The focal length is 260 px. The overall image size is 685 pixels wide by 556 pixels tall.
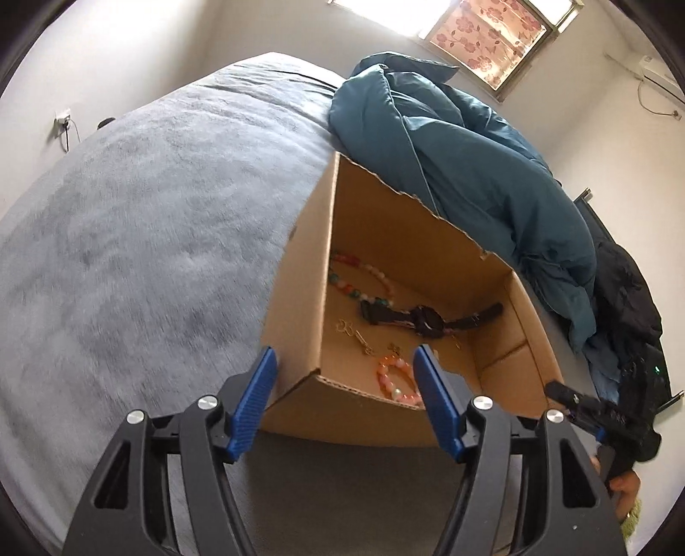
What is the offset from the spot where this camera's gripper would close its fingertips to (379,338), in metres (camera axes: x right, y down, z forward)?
(0.039, 0.017, 0.142)

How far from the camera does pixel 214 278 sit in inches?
8.34

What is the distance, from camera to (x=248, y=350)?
0.639 feet

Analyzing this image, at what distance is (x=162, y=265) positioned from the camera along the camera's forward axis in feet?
0.622

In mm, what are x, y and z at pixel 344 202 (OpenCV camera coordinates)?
(2, -93, 272)

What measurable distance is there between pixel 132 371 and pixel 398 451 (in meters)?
0.230

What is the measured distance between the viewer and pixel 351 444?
0.183m

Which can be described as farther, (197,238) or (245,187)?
(245,187)

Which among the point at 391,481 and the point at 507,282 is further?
the point at 507,282

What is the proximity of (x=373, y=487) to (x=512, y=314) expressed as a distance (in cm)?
28.1

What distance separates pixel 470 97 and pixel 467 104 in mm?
59

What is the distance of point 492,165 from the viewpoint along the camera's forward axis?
462mm

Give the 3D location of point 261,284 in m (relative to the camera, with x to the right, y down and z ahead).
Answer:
(-0.075, -0.004, 0.238)

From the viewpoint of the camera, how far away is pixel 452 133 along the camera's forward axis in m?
0.466

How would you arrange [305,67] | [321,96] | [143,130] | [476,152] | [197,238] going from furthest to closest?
[305,67]
[321,96]
[476,152]
[143,130]
[197,238]

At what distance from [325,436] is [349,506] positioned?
6.6 cm

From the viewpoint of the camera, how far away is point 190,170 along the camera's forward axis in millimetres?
266

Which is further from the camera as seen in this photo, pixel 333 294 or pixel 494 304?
pixel 494 304

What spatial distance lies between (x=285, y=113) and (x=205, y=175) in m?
0.351

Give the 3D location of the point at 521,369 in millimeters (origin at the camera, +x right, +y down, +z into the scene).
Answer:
(226, 102, 268)

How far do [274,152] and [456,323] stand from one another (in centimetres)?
38.2

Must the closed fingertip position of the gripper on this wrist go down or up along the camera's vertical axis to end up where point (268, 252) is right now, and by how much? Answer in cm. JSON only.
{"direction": "up", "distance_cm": 7.3}

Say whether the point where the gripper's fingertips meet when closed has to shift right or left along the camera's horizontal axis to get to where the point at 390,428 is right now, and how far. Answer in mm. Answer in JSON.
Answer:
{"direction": "right", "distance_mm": 31}

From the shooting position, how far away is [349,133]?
52.8cm

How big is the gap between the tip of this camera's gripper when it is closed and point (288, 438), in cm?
9.2

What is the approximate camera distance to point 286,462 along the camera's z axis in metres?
0.157

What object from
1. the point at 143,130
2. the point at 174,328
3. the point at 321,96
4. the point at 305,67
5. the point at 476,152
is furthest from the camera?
the point at 305,67
